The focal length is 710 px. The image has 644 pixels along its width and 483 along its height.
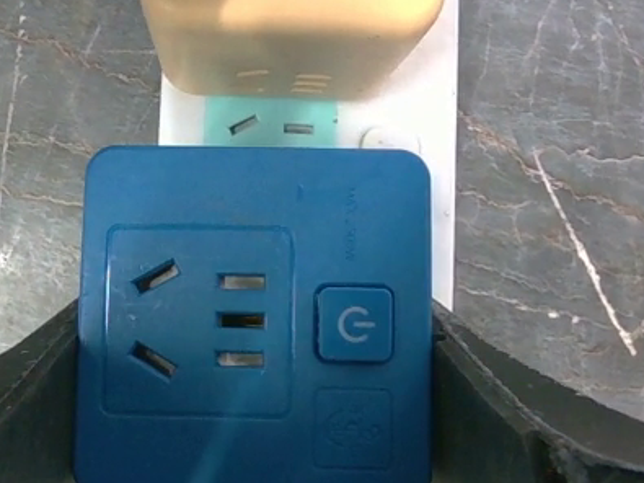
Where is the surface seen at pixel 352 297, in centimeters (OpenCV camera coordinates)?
(0.5, 0.9, 11.6)

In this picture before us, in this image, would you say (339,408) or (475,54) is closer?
(339,408)

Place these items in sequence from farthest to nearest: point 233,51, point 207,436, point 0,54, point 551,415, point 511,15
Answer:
point 511,15 > point 0,54 > point 233,51 > point 207,436 > point 551,415

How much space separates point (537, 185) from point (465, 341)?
0.118m

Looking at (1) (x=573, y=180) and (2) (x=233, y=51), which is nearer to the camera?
(2) (x=233, y=51)

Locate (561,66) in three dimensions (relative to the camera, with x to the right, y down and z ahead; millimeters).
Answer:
(74, -55, 224)

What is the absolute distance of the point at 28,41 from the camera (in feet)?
0.666

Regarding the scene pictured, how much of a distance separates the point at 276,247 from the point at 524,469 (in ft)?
0.176

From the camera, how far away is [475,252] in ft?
0.715

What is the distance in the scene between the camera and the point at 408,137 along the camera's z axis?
0.637 ft

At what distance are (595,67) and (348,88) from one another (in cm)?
10.0

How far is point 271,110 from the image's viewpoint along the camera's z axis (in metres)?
0.181

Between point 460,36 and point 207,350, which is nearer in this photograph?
point 207,350

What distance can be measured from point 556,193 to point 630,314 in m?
0.043

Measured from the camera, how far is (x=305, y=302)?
11.7cm

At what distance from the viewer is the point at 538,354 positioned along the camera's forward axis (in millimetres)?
219

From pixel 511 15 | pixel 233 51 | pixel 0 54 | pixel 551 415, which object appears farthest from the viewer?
pixel 511 15

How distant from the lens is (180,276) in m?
0.116

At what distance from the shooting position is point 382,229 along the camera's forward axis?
0.390 feet

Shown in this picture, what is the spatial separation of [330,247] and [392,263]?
0.011m

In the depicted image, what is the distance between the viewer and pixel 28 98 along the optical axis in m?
0.202

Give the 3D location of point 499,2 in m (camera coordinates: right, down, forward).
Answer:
(0.055, -0.074, 0.223)
